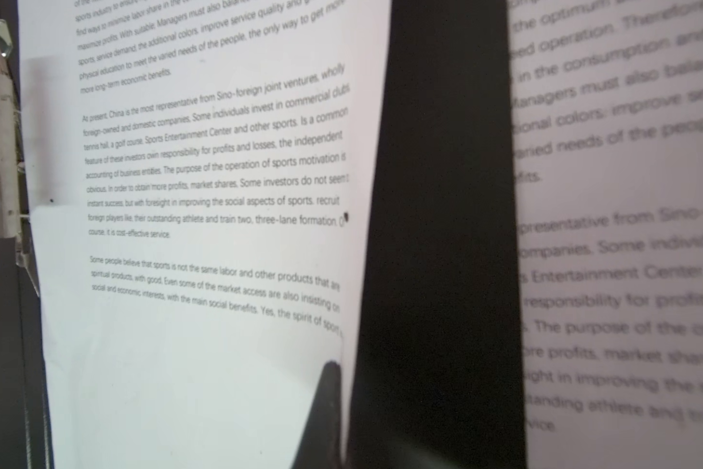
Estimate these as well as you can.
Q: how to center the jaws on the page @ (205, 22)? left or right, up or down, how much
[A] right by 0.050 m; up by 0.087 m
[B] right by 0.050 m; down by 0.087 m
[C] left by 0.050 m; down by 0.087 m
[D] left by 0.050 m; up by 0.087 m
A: [D]
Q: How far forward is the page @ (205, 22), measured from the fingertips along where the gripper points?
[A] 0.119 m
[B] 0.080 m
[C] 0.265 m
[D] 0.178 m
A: [B]
